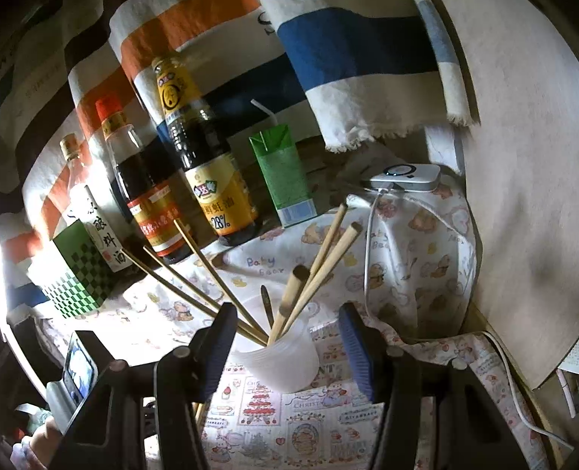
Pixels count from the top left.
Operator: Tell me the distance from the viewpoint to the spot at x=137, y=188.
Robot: 239 millimeters.
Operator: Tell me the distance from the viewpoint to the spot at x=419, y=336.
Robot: 299 millimeters.
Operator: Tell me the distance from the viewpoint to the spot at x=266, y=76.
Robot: 222 millimeters.
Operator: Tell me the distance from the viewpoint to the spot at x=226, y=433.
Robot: 185 millimeters.
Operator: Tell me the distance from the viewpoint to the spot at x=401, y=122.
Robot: 159 millimeters.
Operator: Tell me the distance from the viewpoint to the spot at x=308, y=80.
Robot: 152 millimeters.
